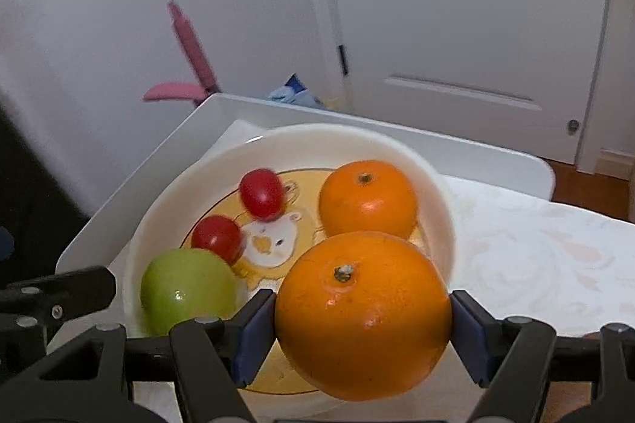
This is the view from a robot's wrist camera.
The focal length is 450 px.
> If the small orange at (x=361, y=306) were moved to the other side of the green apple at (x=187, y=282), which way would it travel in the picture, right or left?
Left
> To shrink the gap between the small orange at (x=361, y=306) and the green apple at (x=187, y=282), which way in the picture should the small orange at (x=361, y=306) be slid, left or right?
Left
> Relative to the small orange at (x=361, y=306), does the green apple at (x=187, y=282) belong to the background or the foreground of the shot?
The background
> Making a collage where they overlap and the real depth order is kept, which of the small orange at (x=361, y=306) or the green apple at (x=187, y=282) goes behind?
The green apple
